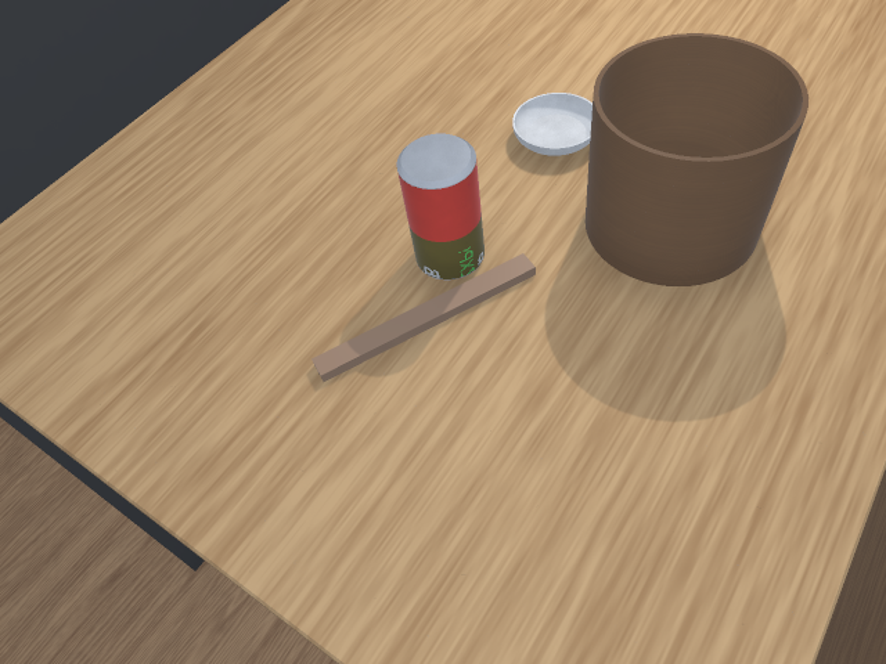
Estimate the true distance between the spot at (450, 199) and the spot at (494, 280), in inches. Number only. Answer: 3.8
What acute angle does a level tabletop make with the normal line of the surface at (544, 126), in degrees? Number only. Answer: 90
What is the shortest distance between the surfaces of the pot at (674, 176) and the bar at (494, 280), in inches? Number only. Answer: 2.5
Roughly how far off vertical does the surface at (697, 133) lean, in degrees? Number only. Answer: 1
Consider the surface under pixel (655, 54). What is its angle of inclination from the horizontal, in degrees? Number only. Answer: 90
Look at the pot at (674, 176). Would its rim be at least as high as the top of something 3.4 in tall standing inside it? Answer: yes
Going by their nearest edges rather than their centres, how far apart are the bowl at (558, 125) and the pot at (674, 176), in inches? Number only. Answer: 1.6
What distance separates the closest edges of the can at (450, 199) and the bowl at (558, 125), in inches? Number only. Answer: 4.6
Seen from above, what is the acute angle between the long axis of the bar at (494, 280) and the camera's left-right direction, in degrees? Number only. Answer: 29
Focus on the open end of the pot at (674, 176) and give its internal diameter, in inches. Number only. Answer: 6.0
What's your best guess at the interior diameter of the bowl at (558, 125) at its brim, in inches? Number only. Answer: 3.4
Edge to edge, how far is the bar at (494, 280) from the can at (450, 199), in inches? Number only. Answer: 0.4
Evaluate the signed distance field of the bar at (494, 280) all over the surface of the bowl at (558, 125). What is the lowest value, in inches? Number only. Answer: 5.2
